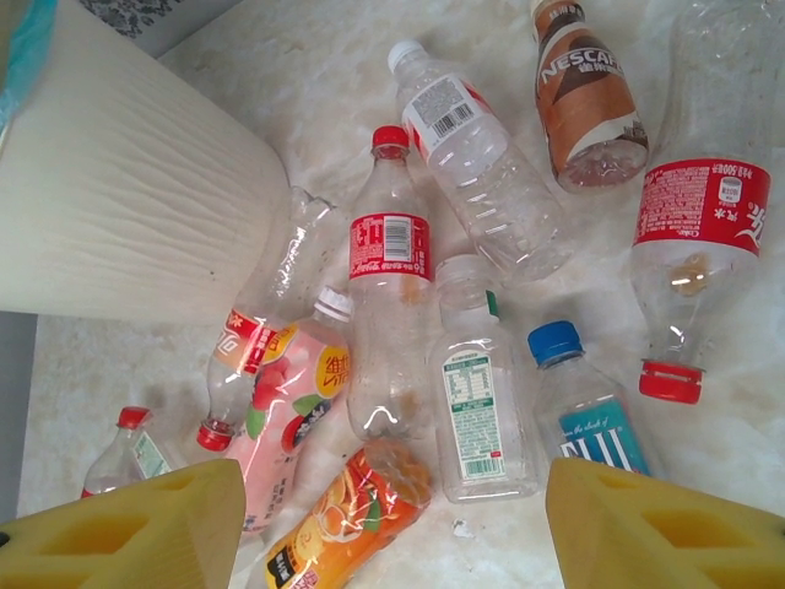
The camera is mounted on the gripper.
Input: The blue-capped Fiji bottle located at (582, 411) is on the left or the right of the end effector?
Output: Right, judging by the image.
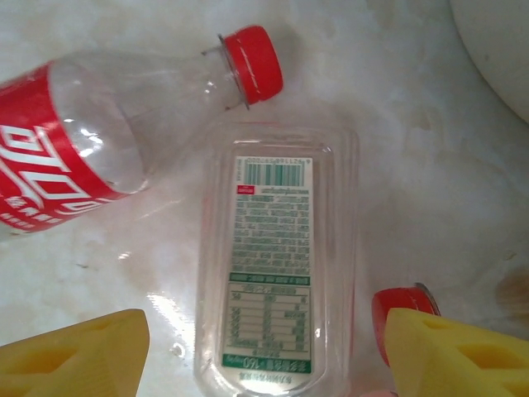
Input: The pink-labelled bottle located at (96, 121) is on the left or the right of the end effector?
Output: Left, judging by the image.
